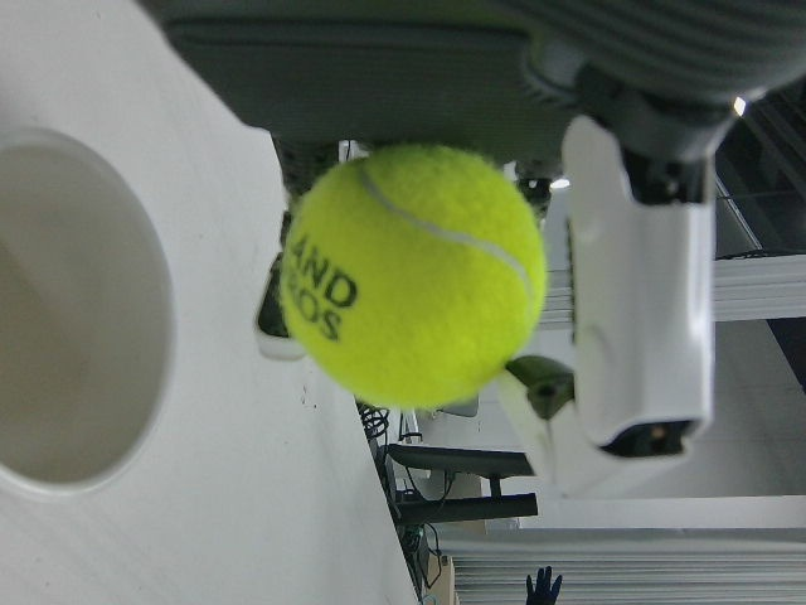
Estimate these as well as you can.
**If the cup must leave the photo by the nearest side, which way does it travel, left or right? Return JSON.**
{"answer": "left"}

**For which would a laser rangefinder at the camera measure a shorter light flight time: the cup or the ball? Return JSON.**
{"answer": "the ball"}

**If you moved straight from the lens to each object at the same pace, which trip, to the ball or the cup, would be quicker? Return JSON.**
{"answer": "the ball"}

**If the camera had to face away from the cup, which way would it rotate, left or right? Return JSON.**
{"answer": "right"}

